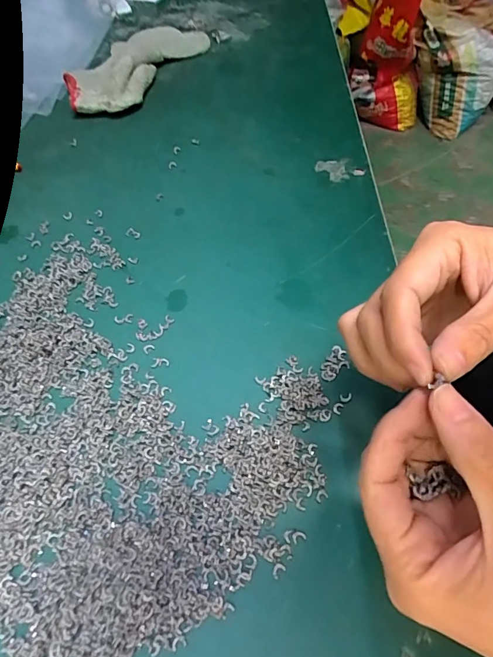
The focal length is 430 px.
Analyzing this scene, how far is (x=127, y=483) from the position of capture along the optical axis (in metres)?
0.262

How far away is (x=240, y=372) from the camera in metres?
0.303

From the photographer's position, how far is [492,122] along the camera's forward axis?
1724 millimetres

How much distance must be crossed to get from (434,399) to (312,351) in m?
0.155

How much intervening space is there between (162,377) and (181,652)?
0.512 feet

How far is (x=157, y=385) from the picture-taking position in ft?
0.977

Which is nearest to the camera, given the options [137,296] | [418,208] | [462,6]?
[137,296]

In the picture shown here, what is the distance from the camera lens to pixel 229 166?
1.396 ft

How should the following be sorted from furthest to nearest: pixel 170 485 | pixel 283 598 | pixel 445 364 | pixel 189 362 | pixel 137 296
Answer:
pixel 137 296
pixel 189 362
pixel 170 485
pixel 283 598
pixel 445 364

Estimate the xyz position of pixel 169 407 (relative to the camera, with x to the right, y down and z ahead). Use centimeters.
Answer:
(-5.2, 5.3, 28.8)

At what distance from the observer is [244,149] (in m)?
0.438

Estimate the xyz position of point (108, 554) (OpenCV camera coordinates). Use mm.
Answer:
(-77, 126, 239)

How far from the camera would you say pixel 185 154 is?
0.433 m

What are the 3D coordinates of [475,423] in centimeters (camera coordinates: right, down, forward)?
(7.9, 3.3, 14.9)

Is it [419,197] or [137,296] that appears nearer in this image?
[137,296]

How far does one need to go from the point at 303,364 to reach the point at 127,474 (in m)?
0.136

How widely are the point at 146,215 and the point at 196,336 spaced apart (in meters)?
0.137

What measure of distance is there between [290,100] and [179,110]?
0.415 ft

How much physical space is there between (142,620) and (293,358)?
177 millimetres

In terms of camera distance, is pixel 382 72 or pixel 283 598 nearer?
pixel 283 598

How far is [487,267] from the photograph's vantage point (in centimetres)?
18.1

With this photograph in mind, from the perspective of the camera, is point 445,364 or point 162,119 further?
point 162,119

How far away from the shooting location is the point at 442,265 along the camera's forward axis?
0.591ft
